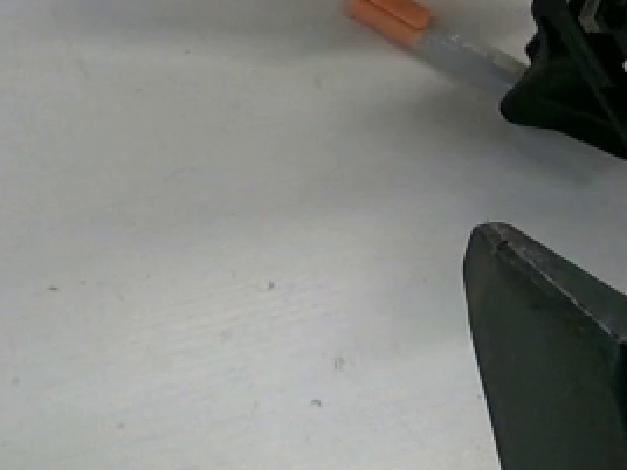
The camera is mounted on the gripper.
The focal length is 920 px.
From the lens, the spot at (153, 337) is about 39.1 cm away.
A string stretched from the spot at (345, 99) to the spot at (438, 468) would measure 18.6 cm.
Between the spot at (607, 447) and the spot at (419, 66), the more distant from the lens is the spot at (419, 66).
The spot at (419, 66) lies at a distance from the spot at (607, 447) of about 40.4 cm.
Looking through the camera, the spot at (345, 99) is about 46.7 cm away.
